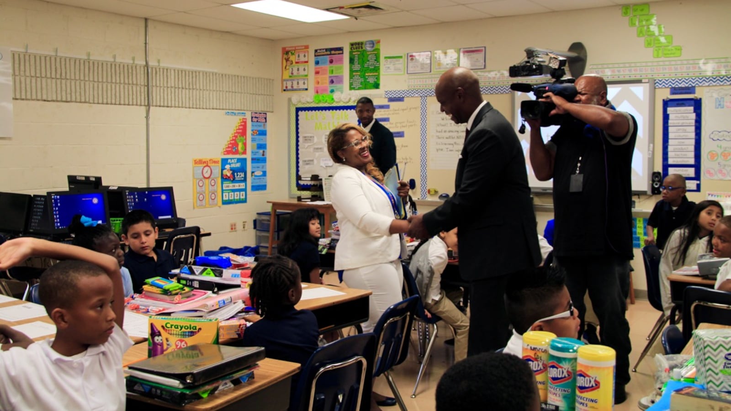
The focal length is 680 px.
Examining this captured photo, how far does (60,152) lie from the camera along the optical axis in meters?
6.75

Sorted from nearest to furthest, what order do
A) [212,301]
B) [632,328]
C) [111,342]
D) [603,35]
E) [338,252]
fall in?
[111,342] → [212,301] → [338,252] → [632,328] → [603,35]

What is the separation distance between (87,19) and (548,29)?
15.4ft

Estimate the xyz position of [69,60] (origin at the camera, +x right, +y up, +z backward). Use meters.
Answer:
(-2.92, 1.43, -6.76)

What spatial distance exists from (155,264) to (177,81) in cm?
428

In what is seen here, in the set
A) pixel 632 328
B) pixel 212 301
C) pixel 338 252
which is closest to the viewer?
pixel 212 301

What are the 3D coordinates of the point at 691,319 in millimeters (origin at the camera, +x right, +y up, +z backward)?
(1527, -537, -3213)

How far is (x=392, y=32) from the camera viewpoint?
8062mm

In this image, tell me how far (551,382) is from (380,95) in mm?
6858

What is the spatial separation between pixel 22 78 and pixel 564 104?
5304 millimetres

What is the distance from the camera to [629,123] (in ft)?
10.3

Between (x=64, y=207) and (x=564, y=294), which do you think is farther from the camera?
(x=64, y=207)

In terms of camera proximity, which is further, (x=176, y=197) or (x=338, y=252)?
(x=176, y=197)

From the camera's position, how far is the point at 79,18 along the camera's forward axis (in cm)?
687

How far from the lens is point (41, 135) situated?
6.58m

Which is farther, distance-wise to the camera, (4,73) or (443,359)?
(4,73)

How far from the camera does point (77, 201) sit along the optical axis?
18.8 feet

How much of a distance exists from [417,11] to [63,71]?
11.8ft

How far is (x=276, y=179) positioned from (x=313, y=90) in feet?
4.39

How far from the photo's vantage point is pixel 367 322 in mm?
3756

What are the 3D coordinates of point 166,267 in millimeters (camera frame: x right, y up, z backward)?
(-1203, -374, -4133)

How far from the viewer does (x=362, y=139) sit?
3.63 m

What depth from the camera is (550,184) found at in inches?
277
